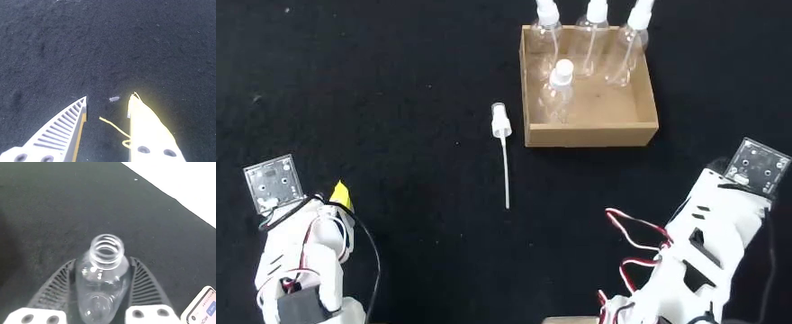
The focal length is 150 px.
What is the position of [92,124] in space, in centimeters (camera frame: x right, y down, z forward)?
(-1.3, 5.2, 17.5)

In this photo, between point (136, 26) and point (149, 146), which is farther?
point (136, 26)

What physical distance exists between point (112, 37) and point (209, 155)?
189 millimetres

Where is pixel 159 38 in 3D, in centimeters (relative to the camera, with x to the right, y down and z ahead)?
(8.6, -6.2, 23.6)

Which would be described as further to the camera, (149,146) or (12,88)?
(12,88)

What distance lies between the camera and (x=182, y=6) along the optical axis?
0.27 m

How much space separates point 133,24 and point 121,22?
0.02 m

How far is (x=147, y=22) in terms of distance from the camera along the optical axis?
24.8cm

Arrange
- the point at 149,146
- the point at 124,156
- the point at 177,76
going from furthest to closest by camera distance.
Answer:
the point at 177,76 > the point at 124,156 > the point at 149,146

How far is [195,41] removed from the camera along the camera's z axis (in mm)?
238

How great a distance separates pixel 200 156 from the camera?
167 millimetres

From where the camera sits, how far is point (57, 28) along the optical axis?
0.23 metres

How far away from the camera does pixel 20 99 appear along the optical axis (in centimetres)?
18.3

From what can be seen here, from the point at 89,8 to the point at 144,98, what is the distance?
0.17 metres

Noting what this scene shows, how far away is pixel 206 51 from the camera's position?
0.23 m

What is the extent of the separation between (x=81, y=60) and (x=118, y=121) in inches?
3.71

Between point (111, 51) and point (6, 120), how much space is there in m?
0.15

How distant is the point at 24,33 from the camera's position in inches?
8.76

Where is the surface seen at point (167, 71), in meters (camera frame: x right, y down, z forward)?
(0.088, -0.010, 0.211)

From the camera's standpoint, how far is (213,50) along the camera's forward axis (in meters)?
0.23

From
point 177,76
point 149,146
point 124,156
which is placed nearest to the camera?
point 149,146

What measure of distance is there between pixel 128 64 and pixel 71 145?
149 millimetres

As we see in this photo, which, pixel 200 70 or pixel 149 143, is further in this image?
pixel 200 70
